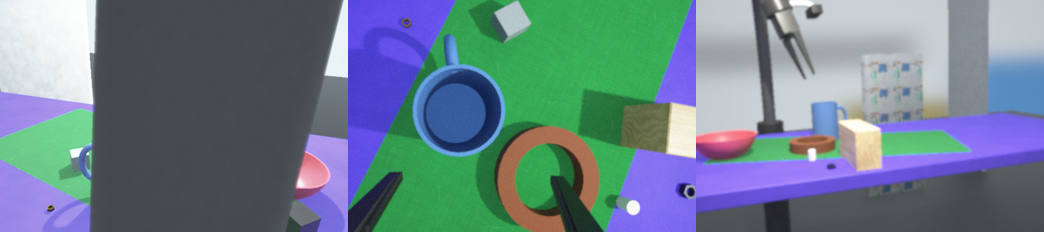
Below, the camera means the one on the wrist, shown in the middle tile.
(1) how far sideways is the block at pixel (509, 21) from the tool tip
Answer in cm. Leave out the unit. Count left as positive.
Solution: -2.4
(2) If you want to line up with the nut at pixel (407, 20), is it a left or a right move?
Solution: left
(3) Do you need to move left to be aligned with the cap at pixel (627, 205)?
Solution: No.
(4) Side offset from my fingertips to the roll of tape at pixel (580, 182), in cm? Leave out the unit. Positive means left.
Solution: -10.3
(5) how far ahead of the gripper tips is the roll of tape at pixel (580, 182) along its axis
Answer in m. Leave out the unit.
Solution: 0.153
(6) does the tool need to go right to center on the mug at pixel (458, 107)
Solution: No.
